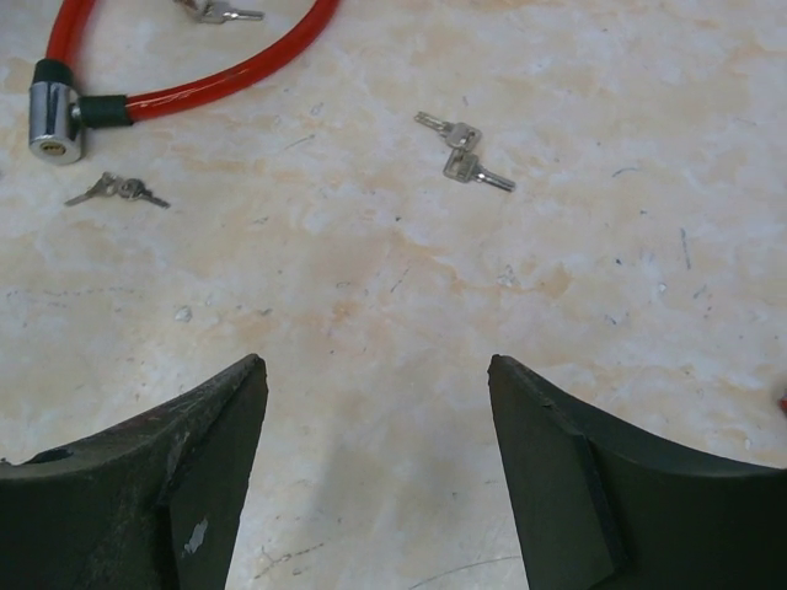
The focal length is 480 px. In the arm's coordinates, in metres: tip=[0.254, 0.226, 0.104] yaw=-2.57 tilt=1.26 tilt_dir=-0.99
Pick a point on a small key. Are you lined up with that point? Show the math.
Small key: pixel (462, 166)
Where the gripper would land, going straight down: (386, 412)
Gap right in the image ≈ 0.043 m
Gap up in the image ≈ 0.137 m
Image right, in the arm's axes = (cos(yaw), sin(yaw)) = (cos(-2.57), sin(-2.57)) = (-0.841, -0.541)
Image up, in the arm's axes = (-sin(yaw), cos(yaw)) = (0.541, -0.841)
Move = gap right × image right + gap up × image up = 0.043 × (-0.841, -0.541) + 0.137 × (0.541, -0.841) = (0.038, -0.138) m
Target = tip + move = (0.254, 0.226) + (0.038, -0.138) = (0.292, 0.088) m
Length of the move = √(0.038² + (-0.138)²) = 0.143 m
Lined up (within 0.02 m)? 0.143 ≥ 0.02, so no
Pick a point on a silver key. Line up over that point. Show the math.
Silver key: pixel (460, 135)
Where the gripper would land, going straight down: (386, 412)
Gap right in the image ≈ 0.043 m
Gap up in the image ≈ 0.159 m
Image right, in the arm's axes = (cos(yaw), sin(yaw)) = (cos(-2.57), sin(-2.57)) = (-0.841, -0.541)
Image up, in the arm's axes = (-sin(yaw), cos(yaw)) = (0.541, -0.841)
Move = gap right × image right + gap up × image up = 0.043 × (-0.841, -0.541) + 0.159 × (0.541, -0.841) = (0.050, -0.157) m
Target = tip + move = (0.254, 0.226) + (0.050, -0.157) = (0.304, 0.069) m
Length of the move = √(0.050² + (-0.157)²) = 0.165 m
Lined up already (within 0.02 m)? 0.165 ≥ 0.02, so no
